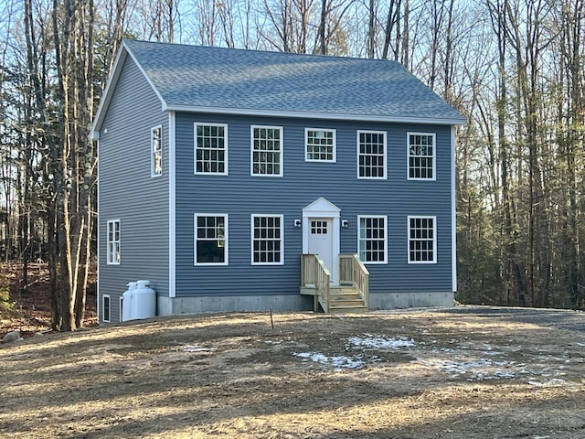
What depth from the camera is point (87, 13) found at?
3003 cm

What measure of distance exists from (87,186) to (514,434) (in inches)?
756

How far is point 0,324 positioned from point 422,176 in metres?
15.5

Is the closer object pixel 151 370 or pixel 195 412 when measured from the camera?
pixel 195 412

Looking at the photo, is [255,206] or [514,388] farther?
[255,206]

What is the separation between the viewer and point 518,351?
12.8 metres

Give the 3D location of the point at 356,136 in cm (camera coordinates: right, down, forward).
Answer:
(189, -243, 2233)

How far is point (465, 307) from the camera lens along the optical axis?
22.5 meters

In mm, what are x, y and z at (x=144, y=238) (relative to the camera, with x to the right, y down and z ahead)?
(-4259, 541, 21953)

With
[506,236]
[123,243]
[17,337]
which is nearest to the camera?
[17,337]

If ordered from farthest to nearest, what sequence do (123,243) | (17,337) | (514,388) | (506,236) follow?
(506,236)
(123,243)
(17,337)
(514,388)

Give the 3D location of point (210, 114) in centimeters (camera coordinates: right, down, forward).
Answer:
(-222, -285, 2069)

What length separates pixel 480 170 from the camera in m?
38.6

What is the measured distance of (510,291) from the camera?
110 ft

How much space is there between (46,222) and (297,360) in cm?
2665

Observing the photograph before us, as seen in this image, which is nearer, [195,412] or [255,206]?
[195,412]

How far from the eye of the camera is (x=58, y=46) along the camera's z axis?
77.7 ft

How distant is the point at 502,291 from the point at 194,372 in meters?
24.7

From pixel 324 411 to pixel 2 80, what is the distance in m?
20.2

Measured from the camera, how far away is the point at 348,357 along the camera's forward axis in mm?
12320

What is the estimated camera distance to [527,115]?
31609mm

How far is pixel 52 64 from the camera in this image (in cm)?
3247

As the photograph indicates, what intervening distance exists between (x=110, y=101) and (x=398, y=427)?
19444 mm
